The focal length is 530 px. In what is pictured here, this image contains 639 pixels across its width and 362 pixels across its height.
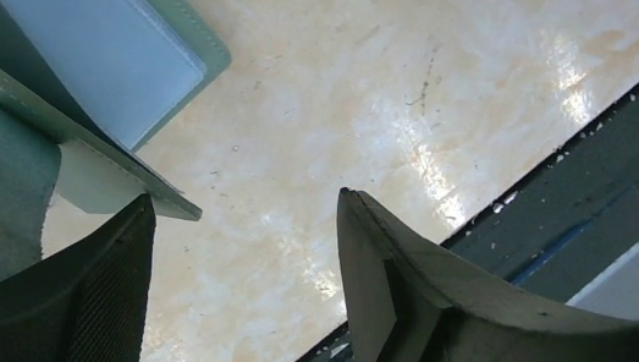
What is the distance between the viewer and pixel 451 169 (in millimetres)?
287

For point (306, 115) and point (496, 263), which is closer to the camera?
point (306, 115)

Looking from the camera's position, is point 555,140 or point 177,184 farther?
point 555,140

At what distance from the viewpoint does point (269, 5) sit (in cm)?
20.0

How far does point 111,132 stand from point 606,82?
10.52 inches

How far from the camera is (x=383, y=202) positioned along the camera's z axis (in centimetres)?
27.7

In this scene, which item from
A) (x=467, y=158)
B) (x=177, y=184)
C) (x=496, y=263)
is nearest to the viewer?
(x=177, y=184)

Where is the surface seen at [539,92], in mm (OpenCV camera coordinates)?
(114, -47, 289)

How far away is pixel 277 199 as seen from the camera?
0.247 metres

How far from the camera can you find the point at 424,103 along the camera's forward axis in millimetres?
258

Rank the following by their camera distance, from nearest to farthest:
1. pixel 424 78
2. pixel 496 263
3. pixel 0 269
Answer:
1. pixel 0 269
2. pixel 424 78
3. pixel 496 263

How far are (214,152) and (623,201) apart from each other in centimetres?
27.5

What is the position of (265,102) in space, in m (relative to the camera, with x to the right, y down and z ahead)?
(-0.023, -0.033, 0.220)

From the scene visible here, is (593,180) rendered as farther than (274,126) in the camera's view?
Yes

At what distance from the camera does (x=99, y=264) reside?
0.093 meters

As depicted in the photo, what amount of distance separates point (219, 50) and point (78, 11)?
5.4cm

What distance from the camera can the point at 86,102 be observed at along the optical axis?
186mm

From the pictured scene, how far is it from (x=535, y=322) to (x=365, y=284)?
0.176ft

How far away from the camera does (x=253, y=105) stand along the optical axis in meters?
0.218

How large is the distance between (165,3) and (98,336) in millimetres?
132

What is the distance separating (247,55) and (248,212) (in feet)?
0.243

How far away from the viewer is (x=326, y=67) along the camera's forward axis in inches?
8.87

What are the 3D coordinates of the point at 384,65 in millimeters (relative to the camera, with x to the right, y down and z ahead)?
(28, -52, 238)
